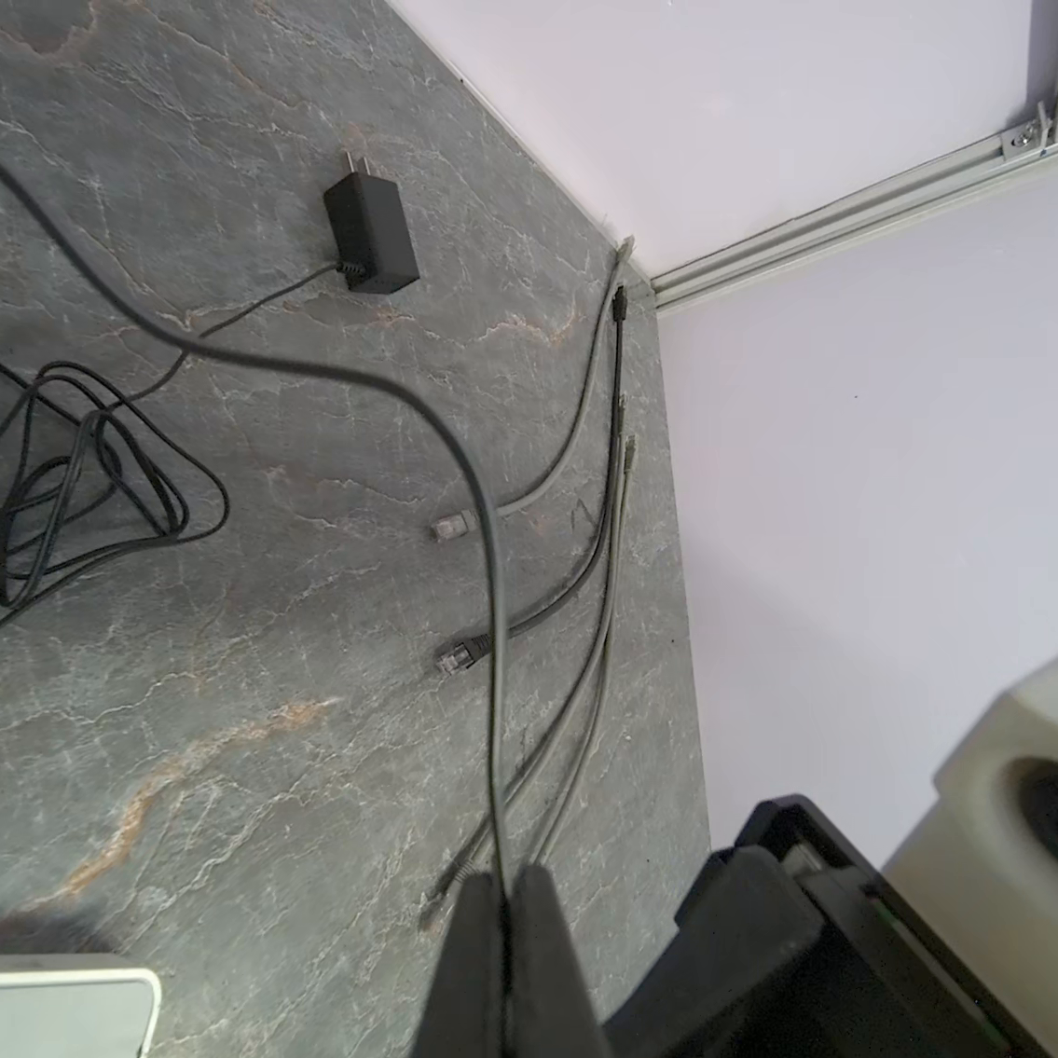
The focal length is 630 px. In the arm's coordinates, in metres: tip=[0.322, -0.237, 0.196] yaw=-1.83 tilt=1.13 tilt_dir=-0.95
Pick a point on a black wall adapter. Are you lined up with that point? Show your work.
Black wall adapter: pixel (378, 262)
Where the gripper would land if lowered straight down: (13, 838)
Error right in the picture: about 0.100 m
Error up in the picture: about 0.251 m
Picture right, in the arm's axes = (cos(yaw), sin(yaw)) = (cos(-1.83), sin(-1.83)) = (-0.256, -0.967)
Picture up, in the arm's axes = (-sin(yaw), cos(yaw)) = (0.967, -0.256)
Move = error right * picture right + error up * picture up = 0.100 * (-0.256, -0.967) + 0.251 * (0.967, -0.256) = (0.217, -0.161) m
Target = tip + move = (0.322, -0.237) + (0.217, -0.161) = (0.539, -0.398) m
Length of the move = sqrt(0.217^2 + (-0.161)^2) = 0.270 m
Lined up (within 0.02 m)? 0.270 >= 0.02, so no
